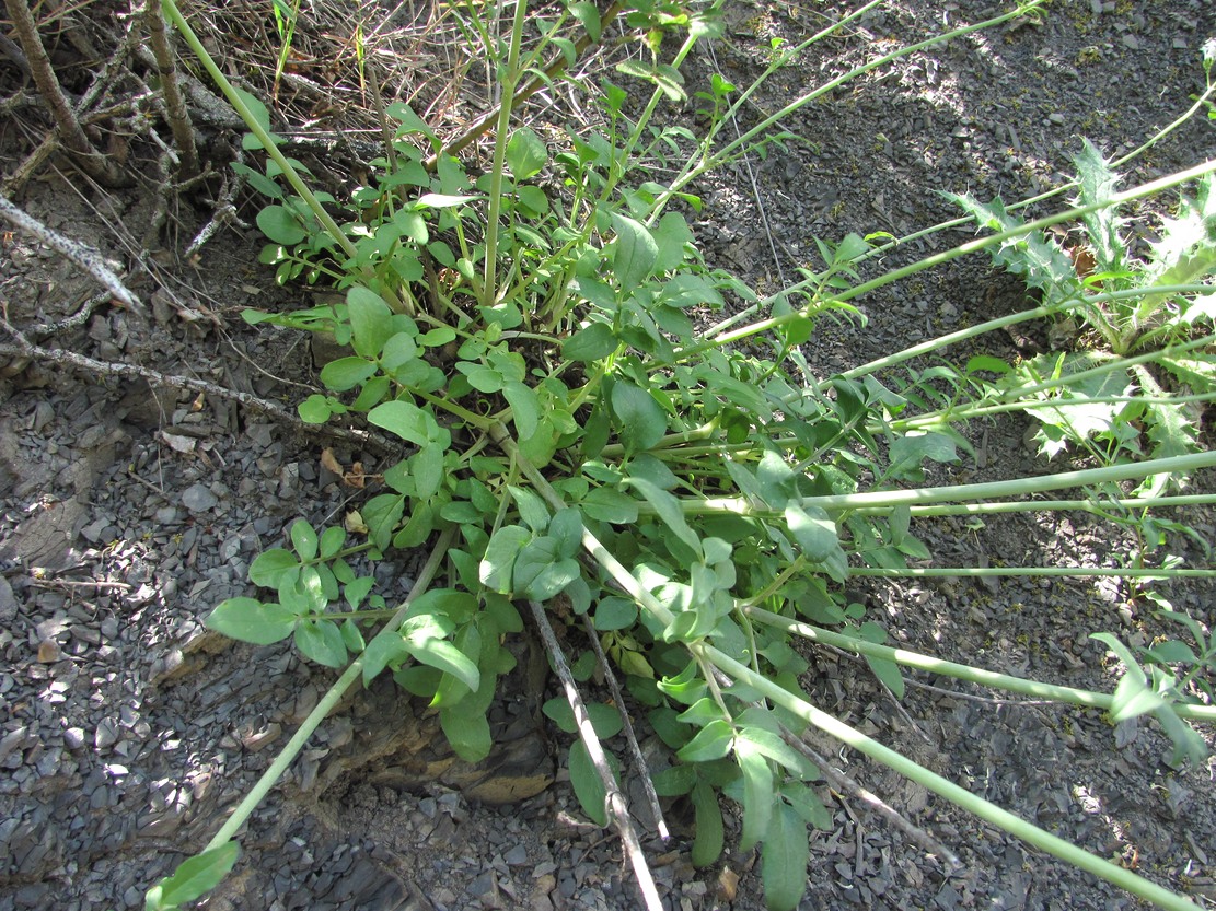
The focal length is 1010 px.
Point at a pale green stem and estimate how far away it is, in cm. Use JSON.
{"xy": [325, 703], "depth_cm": 61.4}
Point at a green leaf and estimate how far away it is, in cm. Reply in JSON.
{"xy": [754, 793], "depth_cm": 51.2}
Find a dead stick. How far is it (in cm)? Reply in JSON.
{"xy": [628, 732], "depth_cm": 69.6}
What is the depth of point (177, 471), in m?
0.71
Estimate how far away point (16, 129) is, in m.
0.72
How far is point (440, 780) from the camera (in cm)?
70.8
